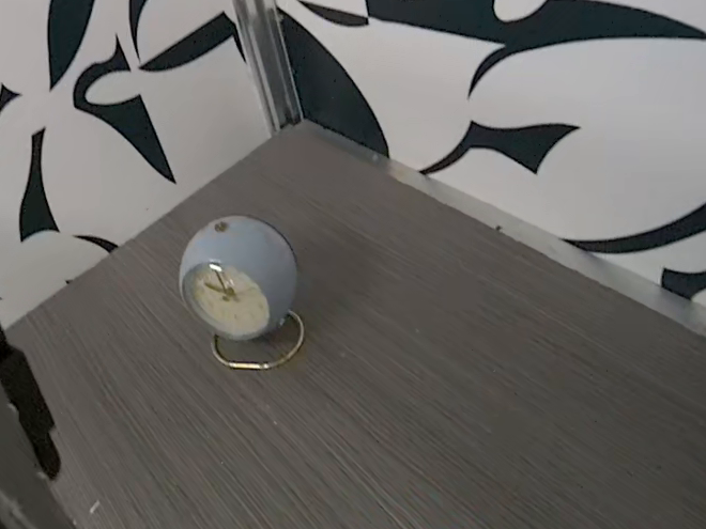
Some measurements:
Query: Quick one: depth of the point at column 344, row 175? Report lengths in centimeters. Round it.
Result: 72
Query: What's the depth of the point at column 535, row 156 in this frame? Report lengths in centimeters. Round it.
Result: 62
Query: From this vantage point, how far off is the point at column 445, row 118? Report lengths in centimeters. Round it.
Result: 67
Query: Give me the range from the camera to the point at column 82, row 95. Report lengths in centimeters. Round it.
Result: 69
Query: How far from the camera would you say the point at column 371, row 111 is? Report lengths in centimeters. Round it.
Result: 74
